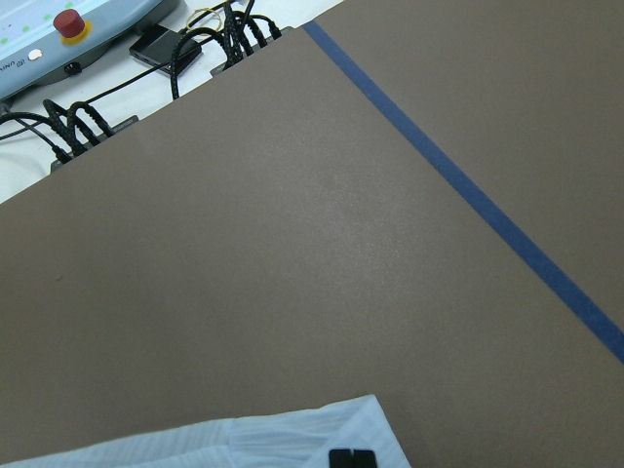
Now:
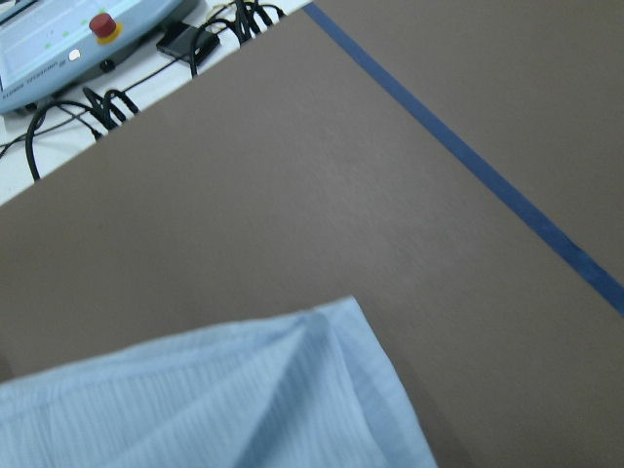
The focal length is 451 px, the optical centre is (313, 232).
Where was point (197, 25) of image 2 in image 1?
[176, 30]
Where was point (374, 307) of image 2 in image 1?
[394, 402]
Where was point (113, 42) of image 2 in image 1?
[80, 43]
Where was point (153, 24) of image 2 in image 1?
[127, 26]
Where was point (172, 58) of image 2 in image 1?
[148, 66]
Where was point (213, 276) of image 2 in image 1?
[198, 349]
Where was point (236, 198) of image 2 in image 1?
[226, 252]
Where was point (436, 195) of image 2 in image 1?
[462, 265]
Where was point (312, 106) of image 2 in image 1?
[316, 146]
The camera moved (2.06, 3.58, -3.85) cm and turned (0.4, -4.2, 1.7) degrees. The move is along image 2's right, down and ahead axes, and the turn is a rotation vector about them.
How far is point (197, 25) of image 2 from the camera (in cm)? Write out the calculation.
In image 1: (176, 30)
Lens distortion: small
Without the rotation = (176, 30) rotated by (-0.4, 4.2, -1.7) degrees = (206, 41)
Parallax in y = 41 - 25 = 16 px
Pixels from centre = 41 - 232 = -191 px
Depth = (focal length * move down - pixels from centre * move ahead) / parallax = (451 * 3.58 - (-191) * (-3.85)) / 16 = (1614.58 - 735.35) / 16 = 879.23 / 16 = 55.0 cm
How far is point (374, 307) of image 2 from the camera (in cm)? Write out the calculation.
In image 1: (394, 402)
Lens distortion: small
Without the rotation = (394, 402) rotated by (-0.4, 4.2, -1.7) degrees = (434, 405)
Parallax in y = 405 - 307 = 98 px
Pixels from centre = 405 - 232 = 173 px
Depth = (focal length * move down - pixels from centre * move ahead) / parallax = (451 * 3.58 - 173 * (-3.85)) / 98 = (1614.58 - (-666.05)) / 98 = 2280.63 / 98 = 23.3 cm
